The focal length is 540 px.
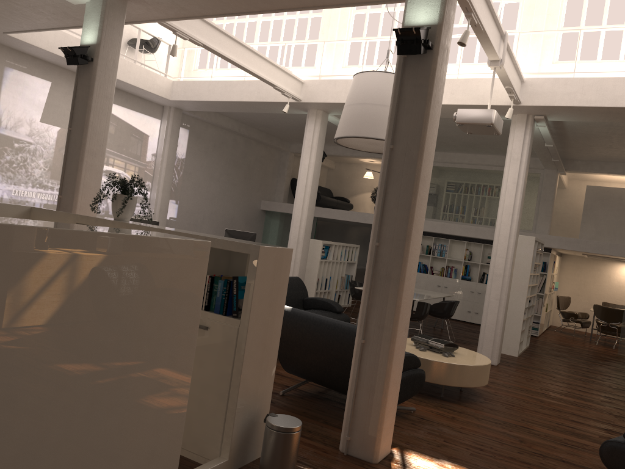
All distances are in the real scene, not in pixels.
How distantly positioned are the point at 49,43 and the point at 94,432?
1032cm

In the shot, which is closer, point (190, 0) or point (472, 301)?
point (190, 0)

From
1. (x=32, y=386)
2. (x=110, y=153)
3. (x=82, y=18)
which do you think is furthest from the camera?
(x=110, y=153)

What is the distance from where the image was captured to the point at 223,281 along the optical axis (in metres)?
4.65

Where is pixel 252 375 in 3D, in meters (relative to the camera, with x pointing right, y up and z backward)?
(-0.51, -1.21, -4.62)

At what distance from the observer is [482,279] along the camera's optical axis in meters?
16.6

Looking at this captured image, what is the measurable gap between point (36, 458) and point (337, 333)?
11.9 ft

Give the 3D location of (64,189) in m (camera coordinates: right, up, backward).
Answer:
(-3.44, 0.62, -7.51)

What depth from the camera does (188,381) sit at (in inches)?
153

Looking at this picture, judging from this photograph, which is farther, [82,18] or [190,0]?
[82,18]

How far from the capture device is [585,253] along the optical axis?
16097 millimetres

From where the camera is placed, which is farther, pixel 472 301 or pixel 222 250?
pixel 472 301

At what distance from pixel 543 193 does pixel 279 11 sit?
11837 millimetres

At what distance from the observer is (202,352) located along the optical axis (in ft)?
15.3

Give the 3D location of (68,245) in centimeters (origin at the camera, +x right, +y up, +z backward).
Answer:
(-130, -6, -288)

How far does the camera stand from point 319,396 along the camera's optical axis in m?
7.01

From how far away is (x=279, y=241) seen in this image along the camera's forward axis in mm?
20181

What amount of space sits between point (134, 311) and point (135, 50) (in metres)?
12.6

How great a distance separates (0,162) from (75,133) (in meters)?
5.30

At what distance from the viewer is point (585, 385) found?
10.1 metres

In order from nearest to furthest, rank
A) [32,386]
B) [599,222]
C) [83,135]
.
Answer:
1. [32,386]
2. [83,135]
3. [599,222]

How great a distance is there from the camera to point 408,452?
5.54 meters

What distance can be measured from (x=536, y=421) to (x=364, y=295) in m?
3.77
